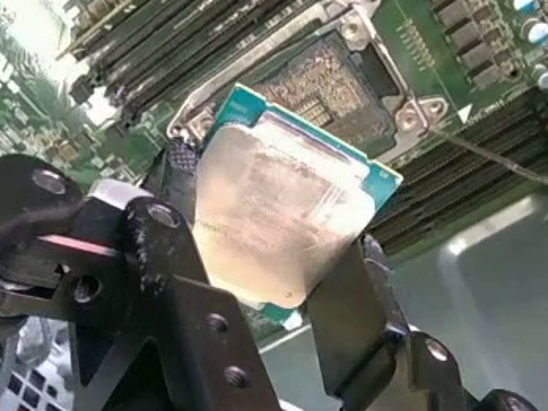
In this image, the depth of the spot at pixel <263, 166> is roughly 0.140 m.
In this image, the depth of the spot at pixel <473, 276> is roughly 0.284 m.
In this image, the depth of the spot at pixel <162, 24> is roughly 0.243 m.
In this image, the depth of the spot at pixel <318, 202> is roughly 0.145 m.
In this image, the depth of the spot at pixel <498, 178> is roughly 0.288 m.
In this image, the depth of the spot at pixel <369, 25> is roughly 0.248 m.
